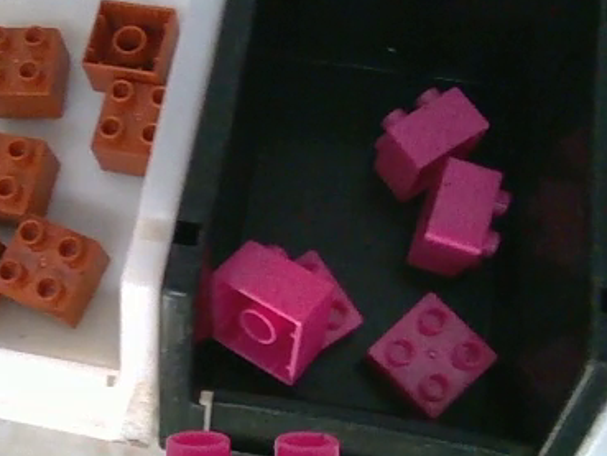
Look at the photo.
- closest to lens, the black bin at (199, 216) or the surface at (428, 23): black bin at (199, 216)
- the surface at (454, 285) distance to camera (millimetres): 250
- the surface at (601, 359) distance from lens (millimetres): 170
- true distance the surface at (509, 4) to the black bin at (199, 216) (millimetres): 140
- which nearer the surface at (461, 438) vs the surface at (412, 279): surface at (461, 438)
- distance between the surface at (461, 438) and the surface at (601, 359) (millimetres): 46
- depth to the surface at (509, 4) (millimetres): 241
